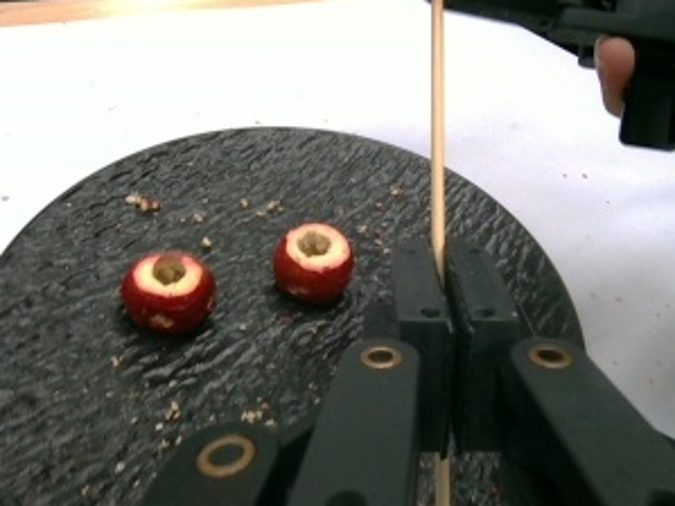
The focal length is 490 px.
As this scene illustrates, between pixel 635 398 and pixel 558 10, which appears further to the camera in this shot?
pixel 635 398

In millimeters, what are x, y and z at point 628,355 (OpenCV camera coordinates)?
(128, 45, 204)

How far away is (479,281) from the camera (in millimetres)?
84

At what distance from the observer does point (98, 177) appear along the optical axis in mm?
212

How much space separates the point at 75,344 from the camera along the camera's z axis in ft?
0.54

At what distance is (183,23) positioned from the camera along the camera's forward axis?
0.38 meters

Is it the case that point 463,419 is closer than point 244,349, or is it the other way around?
point 463,419

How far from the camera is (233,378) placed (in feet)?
0.55

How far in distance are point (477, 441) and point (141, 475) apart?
10.1 centimetres

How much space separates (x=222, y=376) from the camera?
6.58 inches

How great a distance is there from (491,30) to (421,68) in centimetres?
14.4

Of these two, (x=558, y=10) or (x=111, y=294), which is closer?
(x=558, y=10)

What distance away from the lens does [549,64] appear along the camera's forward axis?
432 millimetres

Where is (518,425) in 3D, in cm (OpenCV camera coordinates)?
(2.6, 2.5, 6.8)

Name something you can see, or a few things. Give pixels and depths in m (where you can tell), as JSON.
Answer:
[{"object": "black round plate", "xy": [77, 353], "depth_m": 0.162}, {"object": "thin wooden skewer", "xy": [434, 116]}]

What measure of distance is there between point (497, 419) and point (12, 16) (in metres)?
0.43

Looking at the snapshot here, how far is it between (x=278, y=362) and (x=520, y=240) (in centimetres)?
12.0

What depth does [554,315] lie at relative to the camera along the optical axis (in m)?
0.19
